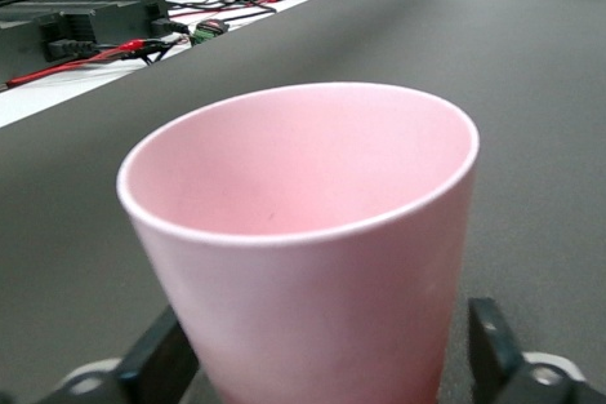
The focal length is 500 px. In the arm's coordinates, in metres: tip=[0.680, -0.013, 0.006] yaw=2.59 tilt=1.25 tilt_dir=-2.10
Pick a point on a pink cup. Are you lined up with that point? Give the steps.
Pink cup: pixel (299, 212)
Going straight down, the gripper lands at: (336, 336)
Gap right in the image ≈ -0.006 m
Gap up in the image ≈ 0.002 m
Image right, in the arm's axes = (cos(yaw), sin(yaw)) = (cos(2.59), sin(2.59)) = (-0.852, 0.524)
Image up, in the arm's axes = (-sin(yaw), cos(yaw)) = (-0.524, -0.852)
Move = gap right × image right + gap up × image up = -0.006 × (-0.852, 0.524) + 0.002 × (-0.524, -0.852) = (0.004, -0.005) m
New position = tip + move = (0.680, -0.013) + (0.004, -0.005) = (0.684, -0.018) m
Distance to move = √(0.004² + (-0.005)²) = 0.006 m
Lined up (within 0.02 m)? 0.006 < 0.02, so yes
